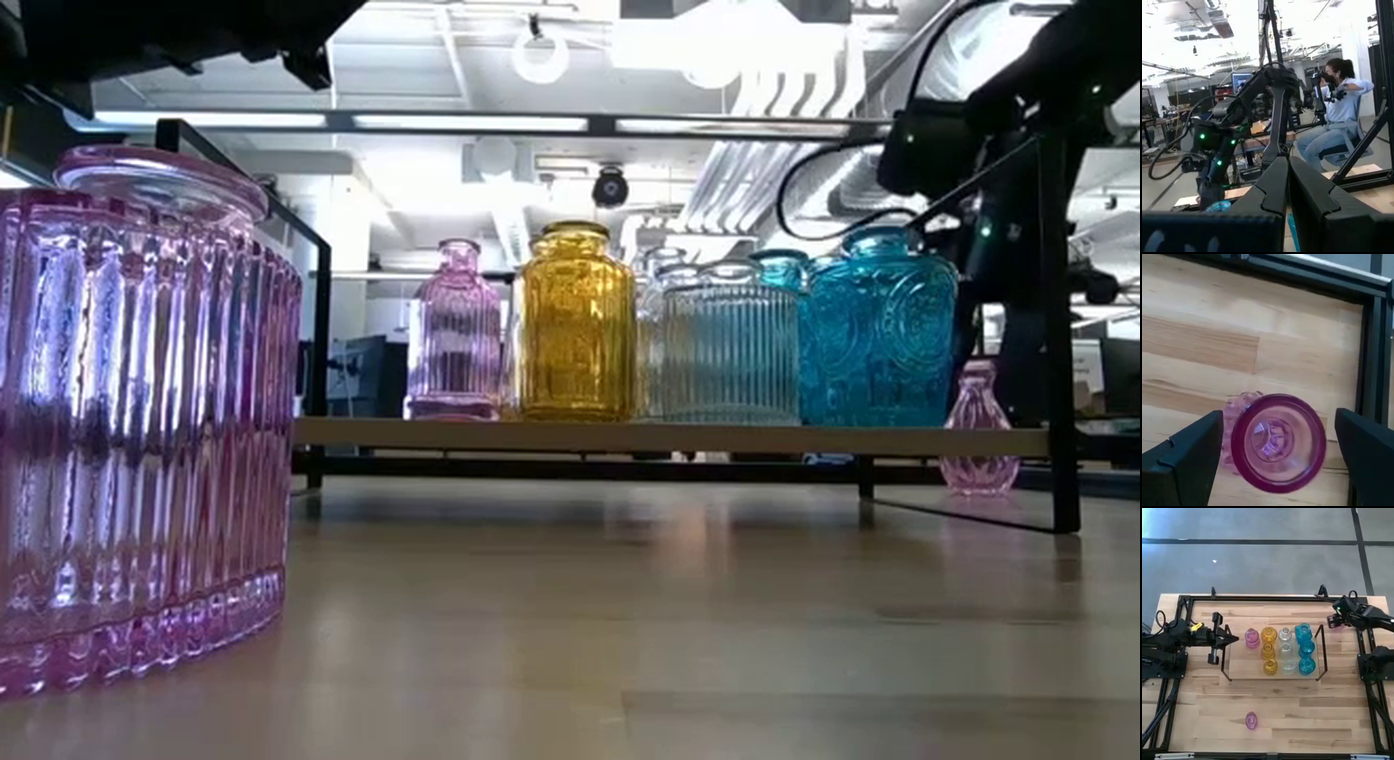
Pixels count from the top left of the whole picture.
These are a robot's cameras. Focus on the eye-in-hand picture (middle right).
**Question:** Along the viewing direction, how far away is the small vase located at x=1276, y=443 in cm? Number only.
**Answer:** 9.4

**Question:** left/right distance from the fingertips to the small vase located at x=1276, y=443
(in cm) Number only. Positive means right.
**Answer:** -0.3

